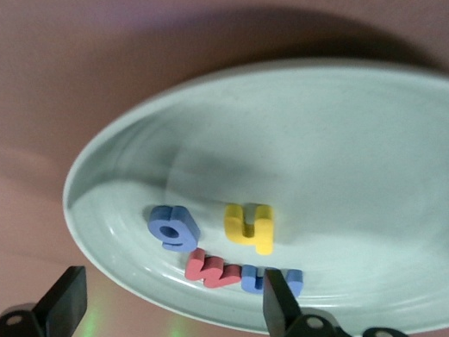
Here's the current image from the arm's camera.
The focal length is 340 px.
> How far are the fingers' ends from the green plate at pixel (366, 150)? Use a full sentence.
Measured at the fingertips, my distance to the green plate at pixel (366, 150) is 10.7 cm.
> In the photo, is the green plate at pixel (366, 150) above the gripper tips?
Yes.
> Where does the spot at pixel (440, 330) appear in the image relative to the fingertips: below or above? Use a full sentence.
The spot at pixel (440, 330) appears below the fingertips in the image.
